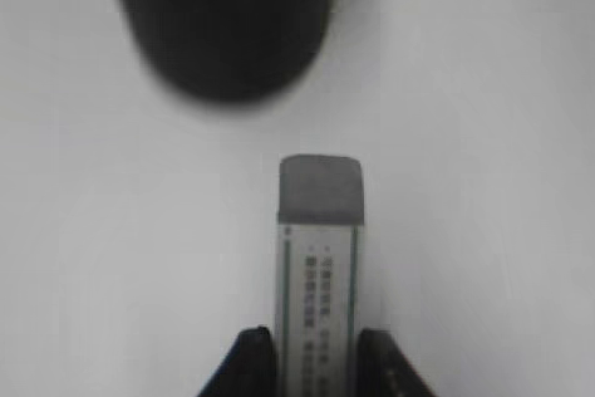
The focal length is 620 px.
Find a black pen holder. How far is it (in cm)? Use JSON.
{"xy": [219, 8], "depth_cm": 17.2}
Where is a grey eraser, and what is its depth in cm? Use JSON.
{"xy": [321, 273], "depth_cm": 10.6}
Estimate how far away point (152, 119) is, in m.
0.219
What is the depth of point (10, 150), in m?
0.216
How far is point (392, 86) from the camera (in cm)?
22.5
